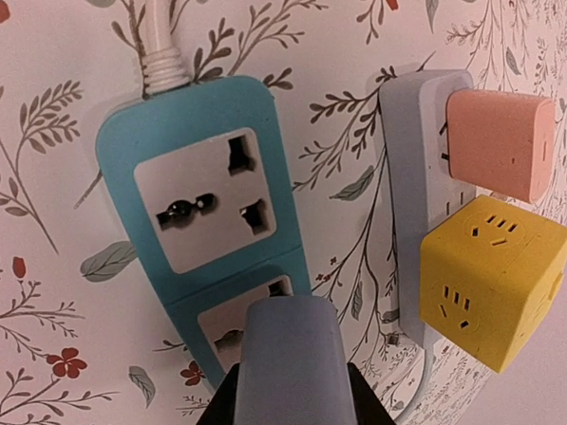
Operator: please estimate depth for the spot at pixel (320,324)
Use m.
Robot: 0.081
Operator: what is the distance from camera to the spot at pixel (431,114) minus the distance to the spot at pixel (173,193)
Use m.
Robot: 0.041
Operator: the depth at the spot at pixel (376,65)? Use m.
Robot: 0.131
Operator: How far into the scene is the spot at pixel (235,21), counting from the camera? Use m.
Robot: 0.099
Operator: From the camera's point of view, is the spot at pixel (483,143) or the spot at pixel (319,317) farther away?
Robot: spot at pixel (483,143)
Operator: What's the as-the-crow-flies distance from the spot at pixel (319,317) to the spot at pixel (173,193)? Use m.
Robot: 0.050
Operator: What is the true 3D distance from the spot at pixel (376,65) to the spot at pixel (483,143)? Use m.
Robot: 0.058
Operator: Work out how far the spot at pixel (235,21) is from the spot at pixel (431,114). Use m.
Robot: 0.085
